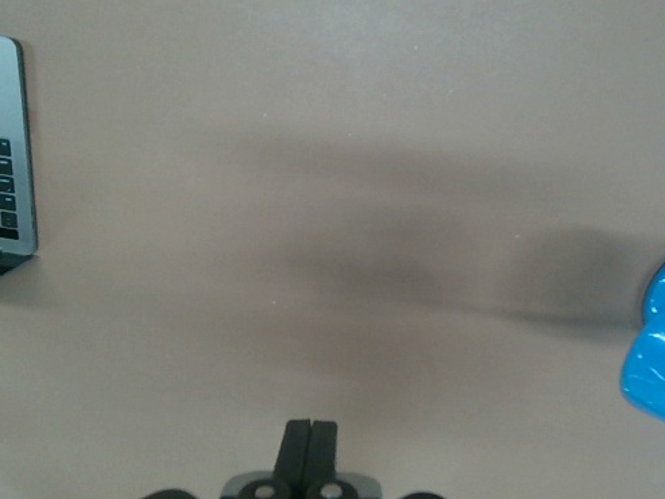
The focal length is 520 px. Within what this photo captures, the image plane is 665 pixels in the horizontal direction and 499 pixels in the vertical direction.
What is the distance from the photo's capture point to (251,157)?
504 mm

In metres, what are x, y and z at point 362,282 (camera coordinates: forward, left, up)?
(0.537, -0.031, -0.034)

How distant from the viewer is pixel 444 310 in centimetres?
54.1

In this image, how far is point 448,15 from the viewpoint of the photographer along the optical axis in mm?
448

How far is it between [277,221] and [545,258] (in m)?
0.27

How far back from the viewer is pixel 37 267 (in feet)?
1.85

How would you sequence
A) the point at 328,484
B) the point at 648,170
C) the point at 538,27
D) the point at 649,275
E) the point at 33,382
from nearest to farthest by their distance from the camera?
the point at 328,484, the point at 538,27, the point at 648,170, the point at 649,275, the point at 33,382

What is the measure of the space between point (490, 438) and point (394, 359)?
154 mm

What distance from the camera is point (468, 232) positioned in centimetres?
51.1

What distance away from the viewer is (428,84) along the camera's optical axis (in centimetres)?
46.8

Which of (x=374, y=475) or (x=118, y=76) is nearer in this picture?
(x=118, y=76)

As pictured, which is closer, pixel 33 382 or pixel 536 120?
pixel 536 120

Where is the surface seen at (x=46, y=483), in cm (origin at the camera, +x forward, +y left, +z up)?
(66.9, 36.8, -30.1)

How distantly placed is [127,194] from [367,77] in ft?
0.86

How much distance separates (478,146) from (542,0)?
0.427ft

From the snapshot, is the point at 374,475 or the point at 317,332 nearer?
the point at 317,332

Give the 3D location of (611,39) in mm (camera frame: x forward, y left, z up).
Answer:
(443, -240, 180)

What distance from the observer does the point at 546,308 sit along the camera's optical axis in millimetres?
530

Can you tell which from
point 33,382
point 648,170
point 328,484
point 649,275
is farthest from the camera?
point 33,382

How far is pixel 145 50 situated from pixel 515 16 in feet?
1.08

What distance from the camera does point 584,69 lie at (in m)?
0.45

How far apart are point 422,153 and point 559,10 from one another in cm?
16.4

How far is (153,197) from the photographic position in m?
0.53
